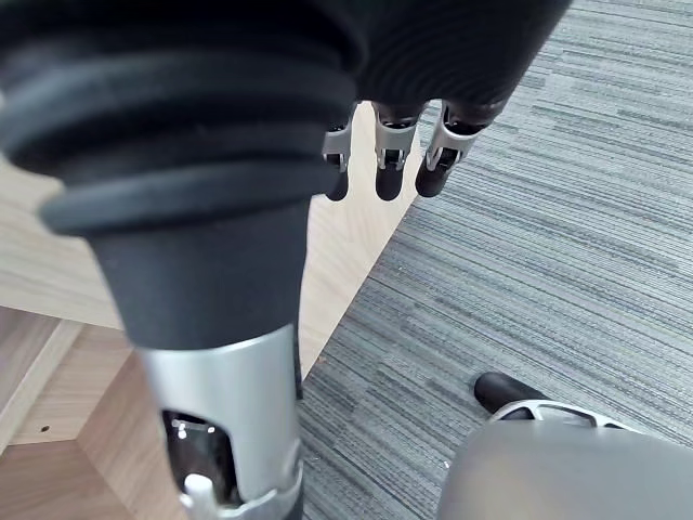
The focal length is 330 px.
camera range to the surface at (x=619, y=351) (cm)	50
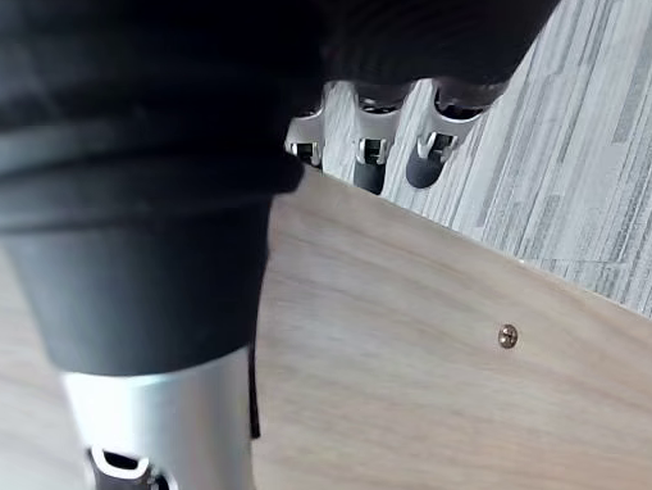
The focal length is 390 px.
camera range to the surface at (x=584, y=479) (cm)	17
